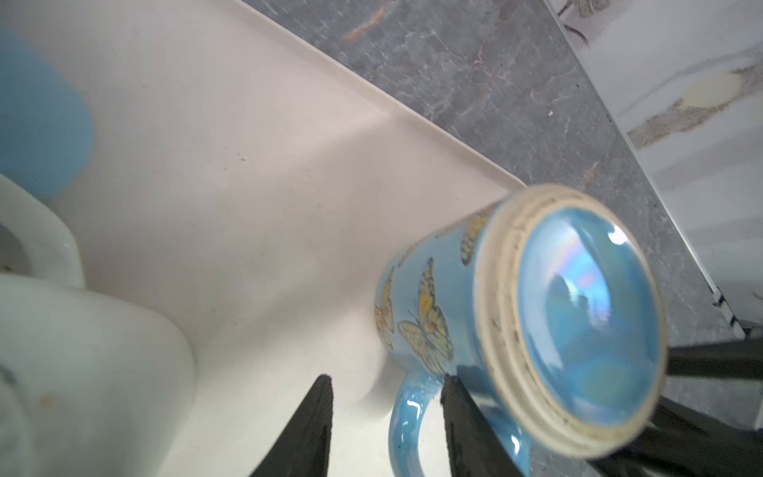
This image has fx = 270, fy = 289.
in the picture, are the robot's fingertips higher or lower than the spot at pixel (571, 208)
The robot's fingertips are lower in the picture.
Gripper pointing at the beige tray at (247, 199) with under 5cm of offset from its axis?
no
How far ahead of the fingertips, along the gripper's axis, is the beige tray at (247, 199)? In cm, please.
I'd say 9.1cm.
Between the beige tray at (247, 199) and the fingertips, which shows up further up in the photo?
The beige tray at (247, 199) is further up in the photo.
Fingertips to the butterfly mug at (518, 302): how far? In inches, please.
Around 2.1in, I'd say.
